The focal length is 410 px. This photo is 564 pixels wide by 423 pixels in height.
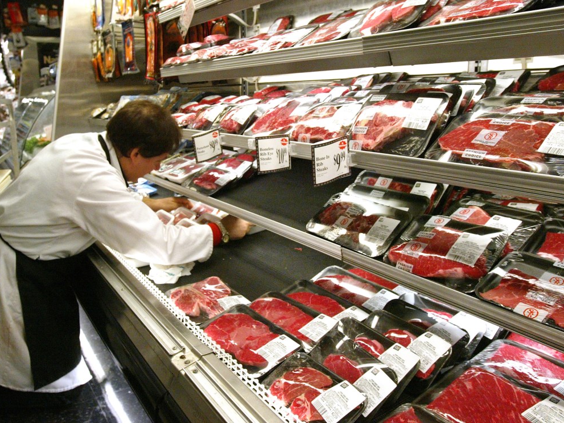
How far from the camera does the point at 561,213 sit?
1535mm

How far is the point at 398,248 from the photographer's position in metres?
1.41

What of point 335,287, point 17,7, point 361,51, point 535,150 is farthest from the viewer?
point 17,7

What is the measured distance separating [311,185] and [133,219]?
902mm

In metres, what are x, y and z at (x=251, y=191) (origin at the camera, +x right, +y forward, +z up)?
(-0.17, 2.20, 0.11)

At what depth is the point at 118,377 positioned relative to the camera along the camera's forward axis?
254 cm

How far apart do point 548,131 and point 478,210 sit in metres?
0.49

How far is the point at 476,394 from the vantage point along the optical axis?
125cm

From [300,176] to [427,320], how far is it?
3.44 ft

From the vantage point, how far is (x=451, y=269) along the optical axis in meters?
1.27

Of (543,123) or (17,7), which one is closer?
(543,123)

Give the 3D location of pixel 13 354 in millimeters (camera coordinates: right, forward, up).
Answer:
(-1370, 2060, -730)

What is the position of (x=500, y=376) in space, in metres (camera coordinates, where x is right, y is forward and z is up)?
(0.68, 1.31, -0.51)

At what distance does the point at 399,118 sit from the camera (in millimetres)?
1424

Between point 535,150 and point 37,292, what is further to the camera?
point 37,292

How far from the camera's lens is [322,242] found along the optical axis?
1.50 meters

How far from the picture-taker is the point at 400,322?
5.17 feet

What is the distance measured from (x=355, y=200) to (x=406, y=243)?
41 centimetres

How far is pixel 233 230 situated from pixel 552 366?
1.57 meters

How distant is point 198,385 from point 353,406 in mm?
504

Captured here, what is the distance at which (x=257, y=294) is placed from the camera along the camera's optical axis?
1.91 m

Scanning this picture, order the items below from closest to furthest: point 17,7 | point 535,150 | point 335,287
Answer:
point 535,150
point 335,287
point 17,7

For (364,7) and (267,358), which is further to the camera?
(364,7)
